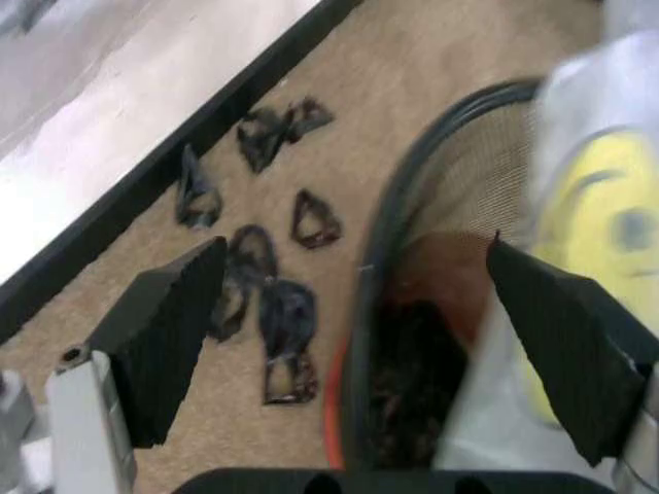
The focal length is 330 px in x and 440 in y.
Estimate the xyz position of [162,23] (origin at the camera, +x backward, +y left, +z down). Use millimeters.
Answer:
(-279, 139, -144)

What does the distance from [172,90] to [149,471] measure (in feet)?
0.928

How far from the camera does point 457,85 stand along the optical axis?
0.508 m

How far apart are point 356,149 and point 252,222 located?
0.159 m

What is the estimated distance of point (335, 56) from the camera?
0.486m

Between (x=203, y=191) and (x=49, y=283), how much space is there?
0.167 meters

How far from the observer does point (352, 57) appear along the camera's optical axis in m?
0.491

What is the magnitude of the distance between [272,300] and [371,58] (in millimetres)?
310

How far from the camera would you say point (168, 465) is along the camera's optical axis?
0.328 m

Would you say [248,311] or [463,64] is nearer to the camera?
[248,311]

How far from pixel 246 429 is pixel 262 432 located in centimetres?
1.6

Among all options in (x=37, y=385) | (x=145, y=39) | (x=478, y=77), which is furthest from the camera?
(x=478, y=77)

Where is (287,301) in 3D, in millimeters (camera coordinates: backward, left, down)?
(-385, 45, 44)

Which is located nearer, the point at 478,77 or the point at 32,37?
the point at 32,37

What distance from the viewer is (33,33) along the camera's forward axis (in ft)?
0.540

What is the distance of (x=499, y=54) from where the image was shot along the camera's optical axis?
0.535 metres

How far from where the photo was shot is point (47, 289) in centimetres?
33.7

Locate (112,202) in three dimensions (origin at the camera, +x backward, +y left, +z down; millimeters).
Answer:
(-340, 219, -37)

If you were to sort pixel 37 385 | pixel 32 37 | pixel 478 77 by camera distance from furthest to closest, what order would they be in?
pixel 478 77 → pixel 37 385 → pixel 32 37

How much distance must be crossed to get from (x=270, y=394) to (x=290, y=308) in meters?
0.074

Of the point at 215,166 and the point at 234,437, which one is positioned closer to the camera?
the point at 234,437

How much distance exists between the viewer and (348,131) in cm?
45.9

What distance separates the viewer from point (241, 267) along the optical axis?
0.388m
